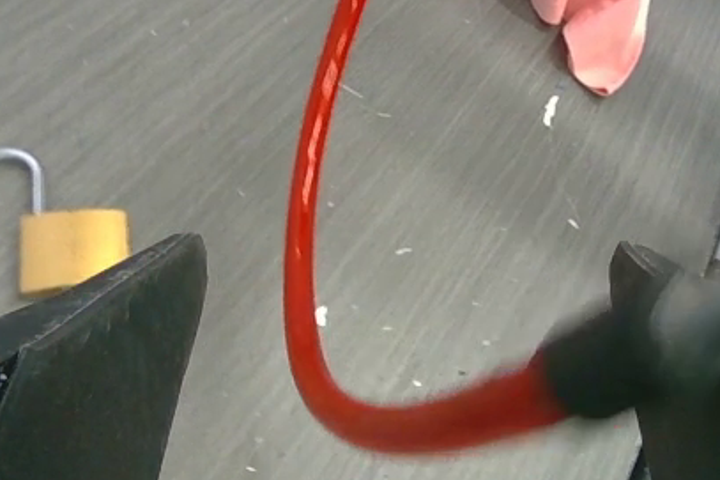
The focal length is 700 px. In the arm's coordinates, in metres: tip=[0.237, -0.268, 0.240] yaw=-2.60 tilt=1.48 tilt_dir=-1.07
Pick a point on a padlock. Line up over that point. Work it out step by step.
Padlock: pixel (68, 248)
Spot straight below the gripper: (257, 457)
Gap right in the picture ≈ -0.103 m
Gap up in the picture ≈ 0.082 m
Picture right, in the arm's axes = (cos(yaw), sin(yaw)) = (cos(-2.60), sin(-2.60)) = (-0.857, -0.516)
Picture up, in the arm's axes = (-sin(yaw), cos(yaw)) = (0.516, -0.857)
Move = gap right × picture right + gap up × picture up = -0.103 × (-0.857, -0.516) + 0.082 × (0.516, -0.857) = (0.131, -0.017) m
Target = tip + move = (0.237, -0.268) + (0.131, -0.017) = (0.368, -0.285) m
Distance to move = √(0.131² + (-0.017)²) = 0.132 m
Lined up to begin with (within 0.02 m)? 0.132 ≥ 0.02, so no
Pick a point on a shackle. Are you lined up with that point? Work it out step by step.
Shackle: pixel (13, 156)
Spot straight below the gripper: (257, 457)
Gap right in the picture ≈ -0.143 m
Gap up in the picture ≈ 0.134 m
Picture right, in the arm's axes = (cos(yaw), sin(yaw)) = (cos(-2.60), sin(-2.60)) = (-0.857, -0.516)
Picture up, in the arm's axes = (-sin(yaw), cos(yaw)) = (0.516, -0.857)
Move = gap right × picture right + gap up × picture up = -0.143 × (-0.857, -0.516) + 0.134 × (0.516, -0.857) = (0.192, -0.041) m
Target = tip + move = (0.237, -0.268) + (0.192, -0.041) = (0.429, -0.309) m
Distance to move = √(0.192² + (-0.041)²) = 0.196 m
Lined up (within 0.02 m)? 0.196 ≥ 0.02, so no
